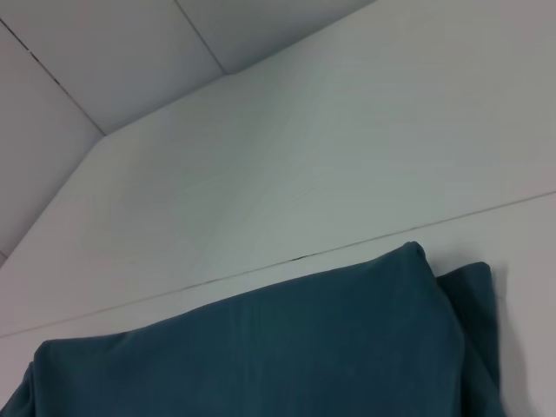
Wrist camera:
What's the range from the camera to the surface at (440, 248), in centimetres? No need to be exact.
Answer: about 41 centimetres
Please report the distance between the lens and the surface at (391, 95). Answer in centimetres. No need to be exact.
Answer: about 63 centimetres
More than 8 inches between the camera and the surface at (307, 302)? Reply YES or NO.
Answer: YES
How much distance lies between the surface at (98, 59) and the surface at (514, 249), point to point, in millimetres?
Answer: about 968 millimetres
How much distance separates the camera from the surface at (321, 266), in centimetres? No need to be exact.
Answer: about 47 centimetres
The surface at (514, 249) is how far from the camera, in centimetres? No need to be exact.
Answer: about 37 centimetres
